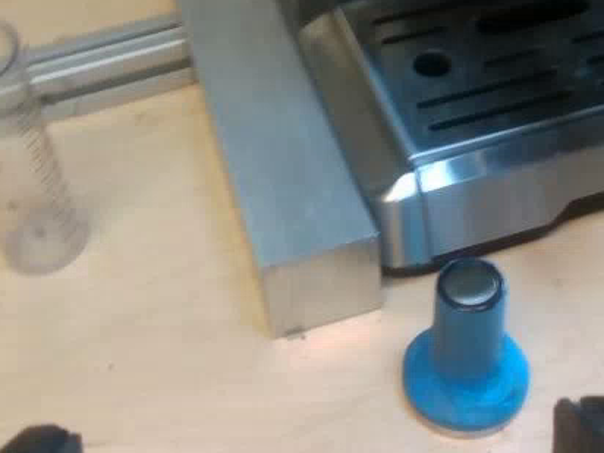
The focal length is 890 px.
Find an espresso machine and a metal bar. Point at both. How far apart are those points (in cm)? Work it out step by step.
Espresso machine: pixel (569, 65), depth ≈ 39.3 cm
Metal bar: pixel (276, 153), depth ≈ 39.0 cm
Offset across the image ≈ 13.5 cm
Depth offset = 39.3 - 39.0 = 0.3 cm
Distance = √(offset across the image² + depth offset²) = √(13.5² + 0.3²) = 13.5 cm
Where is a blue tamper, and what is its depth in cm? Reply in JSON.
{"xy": [466, 351], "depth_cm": 32.6}
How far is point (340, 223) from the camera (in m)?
0.363
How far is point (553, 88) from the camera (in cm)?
38.5
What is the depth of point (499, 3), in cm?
42.4
